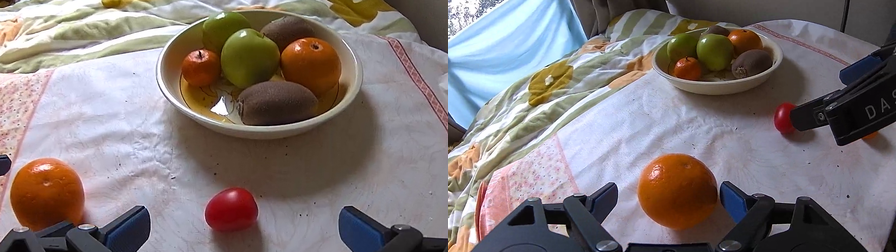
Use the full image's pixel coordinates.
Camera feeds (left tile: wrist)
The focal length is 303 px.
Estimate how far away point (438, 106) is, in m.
0.28
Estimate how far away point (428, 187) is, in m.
0.22
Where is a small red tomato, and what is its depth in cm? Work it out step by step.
Pixel: (231, 209)
Endpoints: (204, 217), (256, 204)
Apparent size = √((256 - 204)² + (217 - 204)²) = 54 px
Real size ≈ 3.7 cm
Depth = focal length · real size / apparent size = 303 · 3.7 / 54 = 20.8 cm
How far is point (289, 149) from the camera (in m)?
0.25
